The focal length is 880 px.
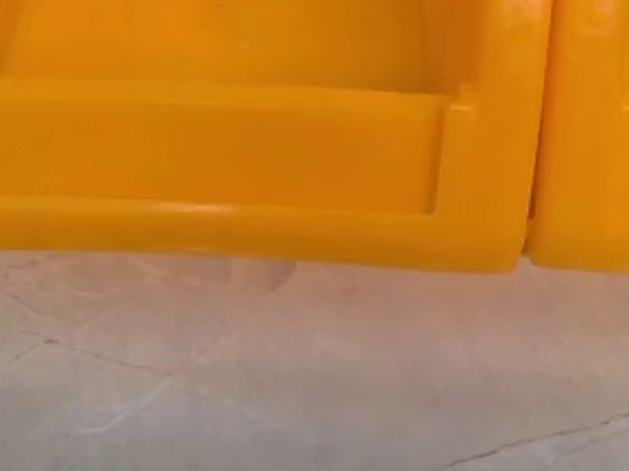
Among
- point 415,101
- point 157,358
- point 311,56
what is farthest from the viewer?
point 311,56

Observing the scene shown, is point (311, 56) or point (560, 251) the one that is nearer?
point (560, 251)

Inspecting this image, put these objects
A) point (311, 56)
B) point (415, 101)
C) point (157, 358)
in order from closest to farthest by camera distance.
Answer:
point (415, 101), point (157, 358), point (311, 56)

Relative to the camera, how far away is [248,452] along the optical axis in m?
0.153

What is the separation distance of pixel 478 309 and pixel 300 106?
0.057 m

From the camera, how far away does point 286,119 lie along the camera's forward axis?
143 mm

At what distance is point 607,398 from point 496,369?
21 mm

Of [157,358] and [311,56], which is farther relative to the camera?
[311,56]

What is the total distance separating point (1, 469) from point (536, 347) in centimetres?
10.0

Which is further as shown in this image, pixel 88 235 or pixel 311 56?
pixel 311 56

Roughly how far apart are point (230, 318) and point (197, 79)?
0.205ft

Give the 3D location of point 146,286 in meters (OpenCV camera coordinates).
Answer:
(-0.033, 0.010, 0.172)

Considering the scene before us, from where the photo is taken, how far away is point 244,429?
0.156 m

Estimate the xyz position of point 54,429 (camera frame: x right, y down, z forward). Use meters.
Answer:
(-0.046, 0.034, 0.154)

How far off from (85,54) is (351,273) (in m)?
0.085

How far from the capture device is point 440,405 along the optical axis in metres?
0.160

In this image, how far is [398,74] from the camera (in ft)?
0.672

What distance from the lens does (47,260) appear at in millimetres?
175

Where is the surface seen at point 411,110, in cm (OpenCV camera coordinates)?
(1.6, -2.0, 14.2)

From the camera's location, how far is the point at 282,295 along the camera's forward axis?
17.2 centimetres

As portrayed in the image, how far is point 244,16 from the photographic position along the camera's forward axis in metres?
0.215

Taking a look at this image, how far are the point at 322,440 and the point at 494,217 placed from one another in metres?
0.049

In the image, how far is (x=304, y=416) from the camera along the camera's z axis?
0.157 m
